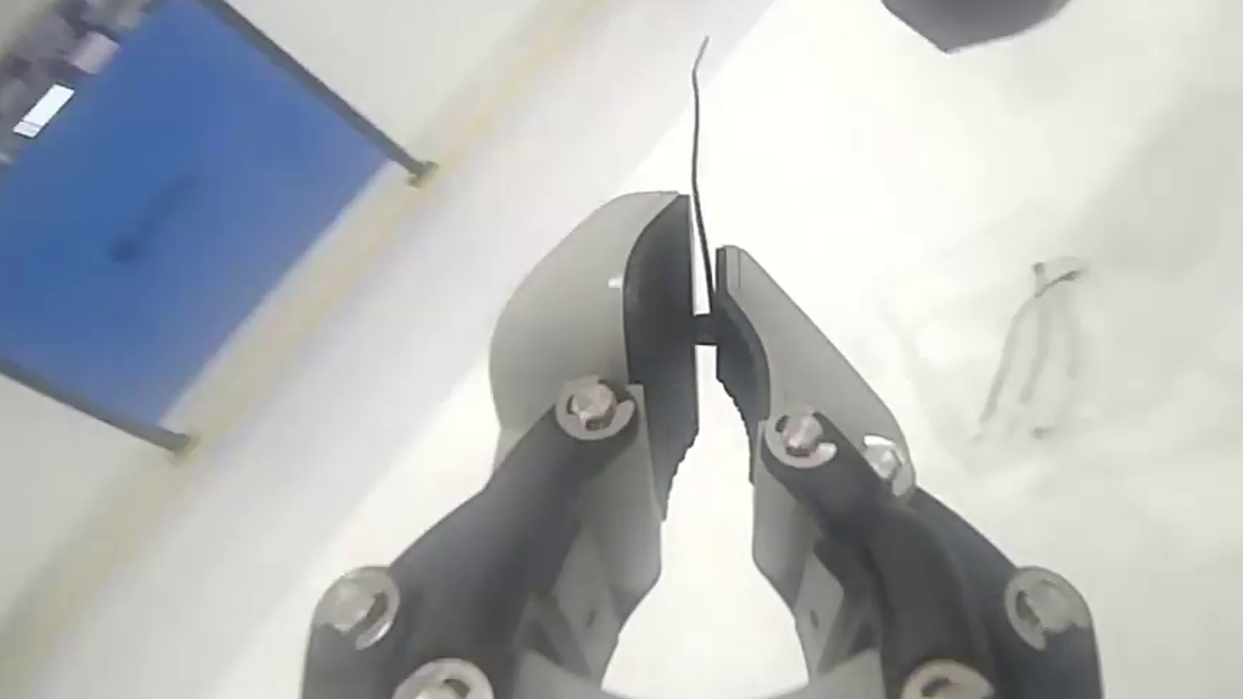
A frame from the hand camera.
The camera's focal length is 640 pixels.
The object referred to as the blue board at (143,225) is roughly 1.32 meters long.
